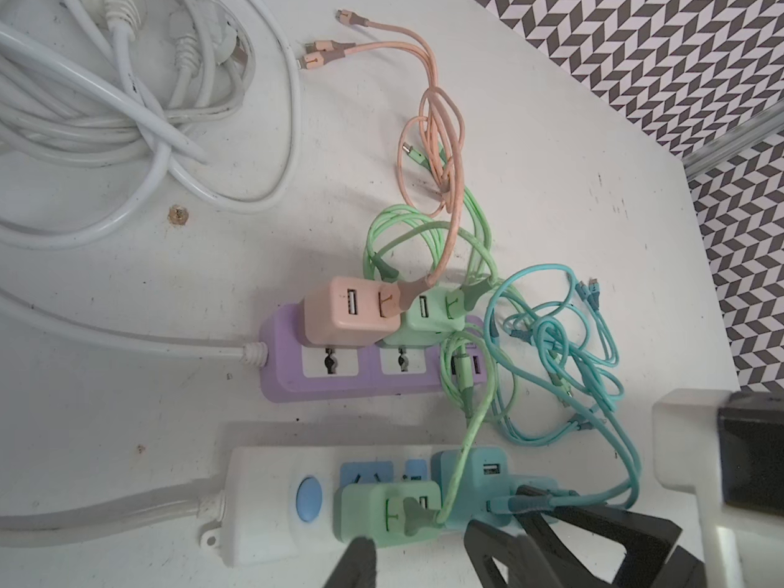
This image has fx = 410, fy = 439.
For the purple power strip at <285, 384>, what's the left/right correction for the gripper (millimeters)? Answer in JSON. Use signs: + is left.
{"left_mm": 79}
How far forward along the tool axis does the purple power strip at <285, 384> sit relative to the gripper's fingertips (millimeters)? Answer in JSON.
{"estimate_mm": 129}
